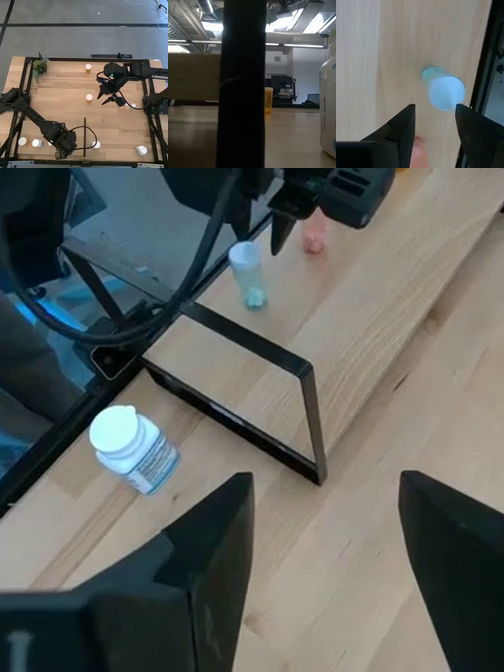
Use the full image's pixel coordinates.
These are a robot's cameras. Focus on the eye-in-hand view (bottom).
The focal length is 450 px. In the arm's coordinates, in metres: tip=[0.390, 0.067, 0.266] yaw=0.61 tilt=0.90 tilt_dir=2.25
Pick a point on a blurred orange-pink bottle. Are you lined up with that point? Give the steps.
Blurred orange-pink bottle: pixel (315, 234)
Going straight down, the gripper lands at: (337, 621)
Error right in the image ≈ -0.006 m
Error up in the image ≈ 0.346 m
Image right, in the arm's axes = (cos(yaw), sin(yaw)) = (cos(0.61), sin(0.61)) = (0.820, 0.573)
Image up, in the arm's axes = (-sin(yaw), cos(yaw)) = (-0.573, 0.820)
Move = error right × image right + error up × image up = -0.006 × (0.820, 0.573) + 0.346 × (-0.573, 0.820) = (-0.203, 0.280) m
Target = tip + move = (0.390, 0.067) + (-0.203, 0.280) = (0.187, 0.347) m
Distance to move = √((-0.203)² + 0.280²) = 0.346 m
Lined up (within 0.02 m)? 0.346 ≥ 0.02, so no
